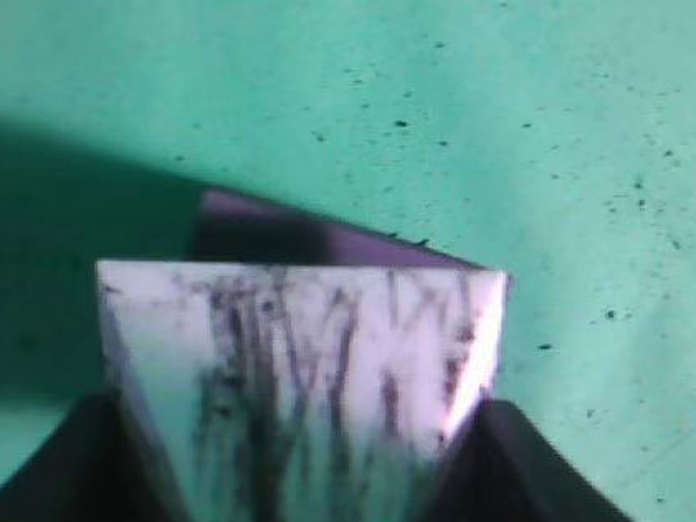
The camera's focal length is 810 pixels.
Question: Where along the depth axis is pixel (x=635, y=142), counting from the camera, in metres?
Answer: 0.202 m.

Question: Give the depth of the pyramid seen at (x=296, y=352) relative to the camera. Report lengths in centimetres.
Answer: That's 10.6 cm.

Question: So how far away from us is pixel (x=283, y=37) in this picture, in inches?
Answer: Around 7.3 in.

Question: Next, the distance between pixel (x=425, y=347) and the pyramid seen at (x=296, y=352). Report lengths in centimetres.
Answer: Roughly 1.7 cm.

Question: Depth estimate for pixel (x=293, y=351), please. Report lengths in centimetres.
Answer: The depth is 10.6 cm.

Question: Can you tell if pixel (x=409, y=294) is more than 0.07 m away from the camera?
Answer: yes

